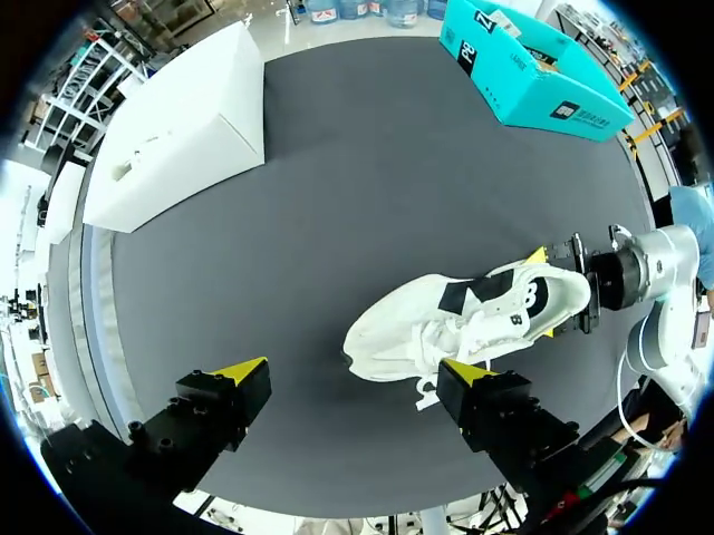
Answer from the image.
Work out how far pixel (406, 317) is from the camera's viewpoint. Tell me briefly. Depth: 9.1 inches.
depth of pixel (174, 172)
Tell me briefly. About 9.4 inches from the camera.
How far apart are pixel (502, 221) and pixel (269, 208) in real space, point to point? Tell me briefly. Just about 13.0 inches.
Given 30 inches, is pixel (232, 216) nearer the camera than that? yes
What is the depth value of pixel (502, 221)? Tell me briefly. Around 11.0 inches.
